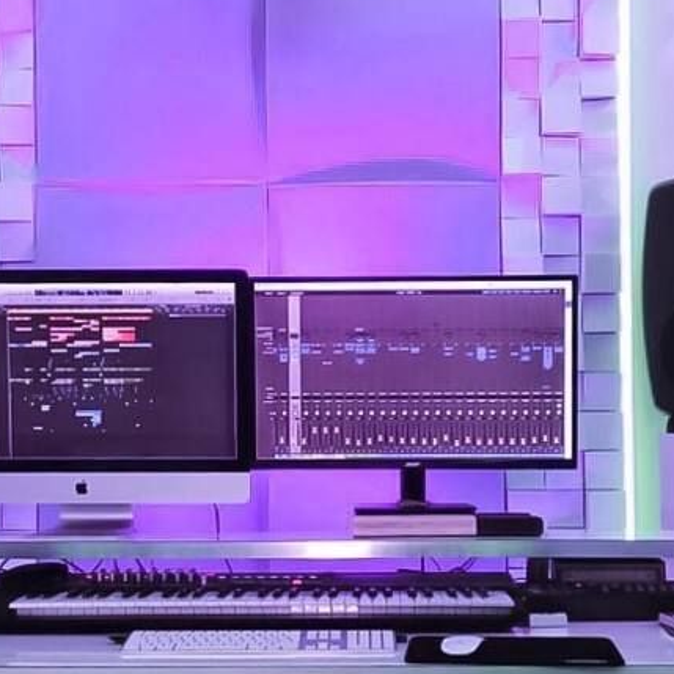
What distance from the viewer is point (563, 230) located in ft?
9.27

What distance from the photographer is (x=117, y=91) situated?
9.21 feet

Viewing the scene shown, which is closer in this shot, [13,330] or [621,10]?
[13,330]

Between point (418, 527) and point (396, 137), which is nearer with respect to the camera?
point (418, 527)

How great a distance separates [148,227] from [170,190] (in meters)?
0.10

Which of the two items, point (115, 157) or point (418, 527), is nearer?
point (418, 527)

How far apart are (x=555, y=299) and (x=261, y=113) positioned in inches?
42.6

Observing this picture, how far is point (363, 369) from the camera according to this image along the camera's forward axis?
2.00 metres

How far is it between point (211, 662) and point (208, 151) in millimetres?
1664

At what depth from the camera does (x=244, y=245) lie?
279 centimetres

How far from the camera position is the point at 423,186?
2.82 metres

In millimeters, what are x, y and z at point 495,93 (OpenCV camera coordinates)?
(379, -584, 2859)

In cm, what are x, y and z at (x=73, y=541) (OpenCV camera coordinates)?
(-41, 31, 173)

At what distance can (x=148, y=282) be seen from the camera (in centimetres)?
191

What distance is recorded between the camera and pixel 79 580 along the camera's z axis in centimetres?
184

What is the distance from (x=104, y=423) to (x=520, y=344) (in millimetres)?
731

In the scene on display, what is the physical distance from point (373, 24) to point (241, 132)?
41cm

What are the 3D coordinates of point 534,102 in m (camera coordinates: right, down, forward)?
(0.47, -0.56, 2.85)

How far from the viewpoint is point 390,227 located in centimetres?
280

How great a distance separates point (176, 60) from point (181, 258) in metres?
0.48

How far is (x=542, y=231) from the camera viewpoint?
9.25 feet
